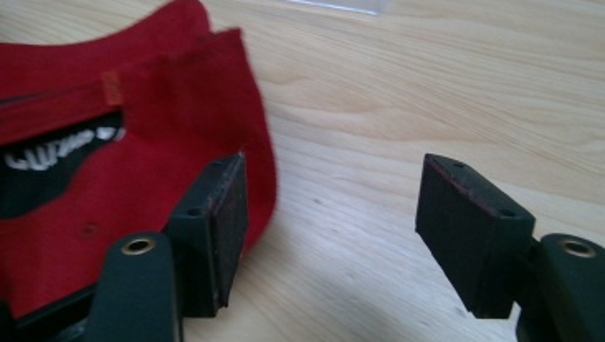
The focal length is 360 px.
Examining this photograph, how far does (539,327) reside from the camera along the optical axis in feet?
0.215

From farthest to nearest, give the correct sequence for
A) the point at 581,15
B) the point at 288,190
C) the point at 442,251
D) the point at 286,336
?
the point at 581,15
the point at 288,190
the point at 286,336
the point at 442,251

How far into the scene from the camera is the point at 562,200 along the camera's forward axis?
0.158m

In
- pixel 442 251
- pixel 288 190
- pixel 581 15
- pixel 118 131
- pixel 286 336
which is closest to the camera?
pixel 442 251

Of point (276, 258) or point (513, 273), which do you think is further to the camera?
point (276, 258)

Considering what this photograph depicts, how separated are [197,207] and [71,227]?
12.5 centimetres

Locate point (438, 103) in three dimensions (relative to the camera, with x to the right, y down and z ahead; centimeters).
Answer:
(7.5, -3.8, 19.8)

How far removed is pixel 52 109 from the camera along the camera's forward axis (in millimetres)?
188

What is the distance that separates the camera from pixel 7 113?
7.12 inches

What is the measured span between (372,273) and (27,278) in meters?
0.145

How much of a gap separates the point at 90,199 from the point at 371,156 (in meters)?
0.138

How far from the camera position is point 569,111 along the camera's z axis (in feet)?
0.612

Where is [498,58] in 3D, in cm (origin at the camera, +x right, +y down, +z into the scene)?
(11.8, -6.8, 21.4)

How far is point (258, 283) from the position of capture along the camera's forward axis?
14.9 centimetres

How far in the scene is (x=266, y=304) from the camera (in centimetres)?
14.4

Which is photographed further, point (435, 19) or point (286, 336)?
point (435, 19)

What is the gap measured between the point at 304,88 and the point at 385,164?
0.232 feet

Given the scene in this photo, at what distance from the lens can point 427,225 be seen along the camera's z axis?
103 millimetres

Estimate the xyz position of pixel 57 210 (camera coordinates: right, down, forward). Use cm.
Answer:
(-11.7, 1.9, 17.1)

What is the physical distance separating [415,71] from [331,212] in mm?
107

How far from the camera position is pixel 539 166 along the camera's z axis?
0.170 m

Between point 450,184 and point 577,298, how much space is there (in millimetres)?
38

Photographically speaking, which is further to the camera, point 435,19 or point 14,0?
point 14,0
